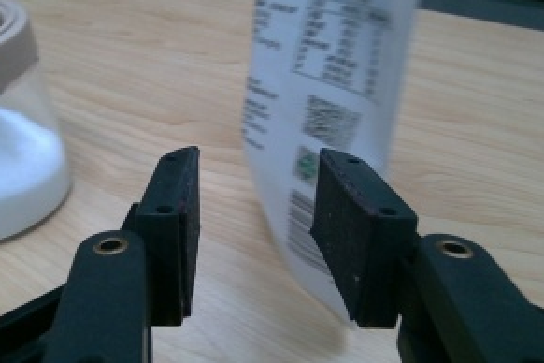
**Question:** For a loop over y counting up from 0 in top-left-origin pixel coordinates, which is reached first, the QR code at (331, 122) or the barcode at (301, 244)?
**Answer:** The QR code.

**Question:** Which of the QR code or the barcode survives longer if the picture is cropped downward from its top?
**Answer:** The barcode.

